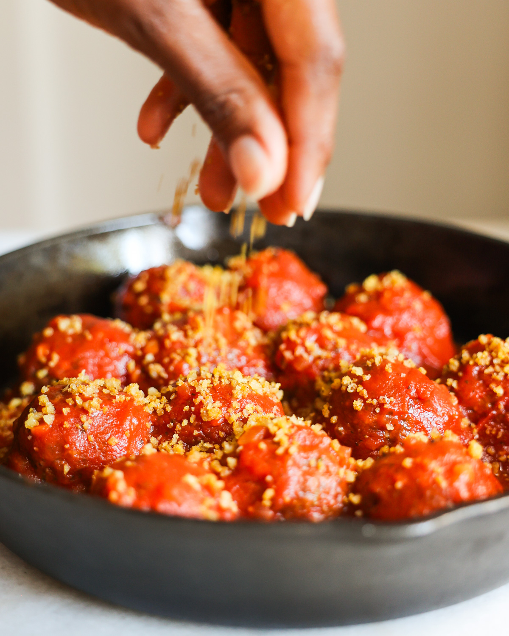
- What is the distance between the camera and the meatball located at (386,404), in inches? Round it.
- Approximately 12 inches.
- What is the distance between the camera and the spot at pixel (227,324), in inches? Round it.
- Approximately 15 inches.
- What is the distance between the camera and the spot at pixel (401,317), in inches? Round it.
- Approximately 15 inches.
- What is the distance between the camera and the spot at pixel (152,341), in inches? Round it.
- Approximately 15 inches.
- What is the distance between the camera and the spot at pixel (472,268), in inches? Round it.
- Approximately 17 inches.
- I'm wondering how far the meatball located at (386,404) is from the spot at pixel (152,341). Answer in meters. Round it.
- Approximately 0.10 meters.
